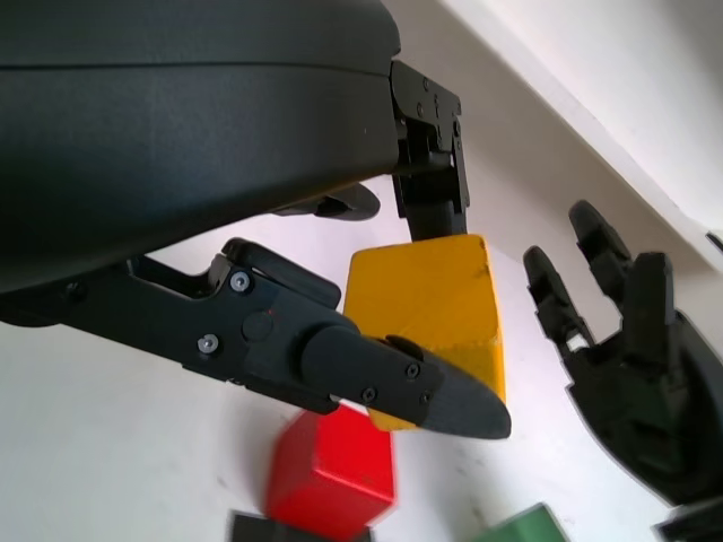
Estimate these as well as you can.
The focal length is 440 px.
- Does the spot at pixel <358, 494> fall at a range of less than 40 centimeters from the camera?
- yes
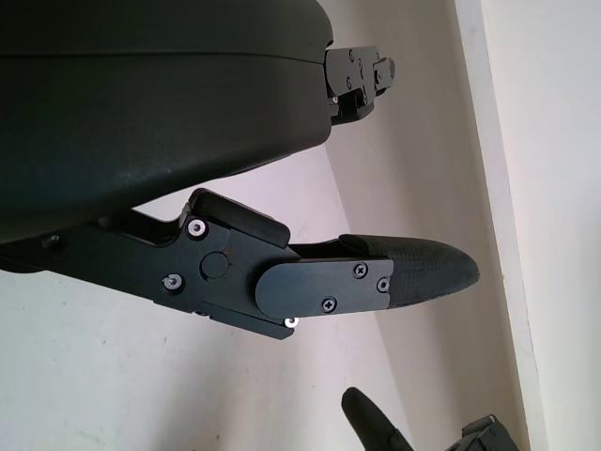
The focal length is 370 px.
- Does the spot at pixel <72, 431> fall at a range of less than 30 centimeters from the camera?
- yes
